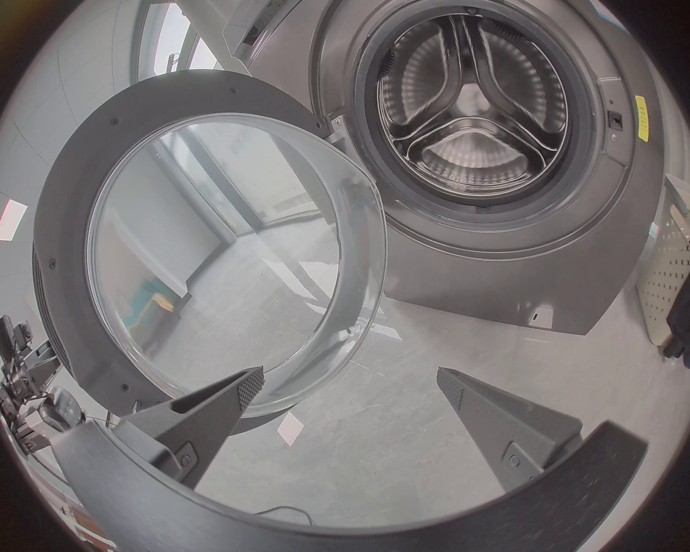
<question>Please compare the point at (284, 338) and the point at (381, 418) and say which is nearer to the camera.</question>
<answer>The point at (381, 418)</answer>
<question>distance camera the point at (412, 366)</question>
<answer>About 45.3 cm</answer>
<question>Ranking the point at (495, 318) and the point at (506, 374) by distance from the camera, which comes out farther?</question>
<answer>The point at (495, 318)</answer>
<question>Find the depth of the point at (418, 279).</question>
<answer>About 45.9 cm</answer>
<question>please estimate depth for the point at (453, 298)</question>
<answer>About 43.2 cm</answer>
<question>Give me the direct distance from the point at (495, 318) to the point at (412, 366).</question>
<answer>About 24.8 cm</answer>
